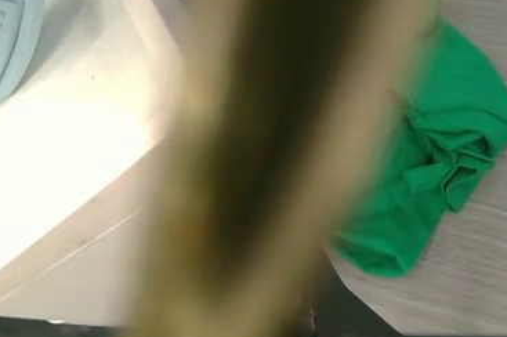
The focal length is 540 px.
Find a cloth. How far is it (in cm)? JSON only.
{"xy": [460, 115], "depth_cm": 42.1}
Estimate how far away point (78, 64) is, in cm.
32.0
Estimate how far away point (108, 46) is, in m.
0.319
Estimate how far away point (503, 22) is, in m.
0.528
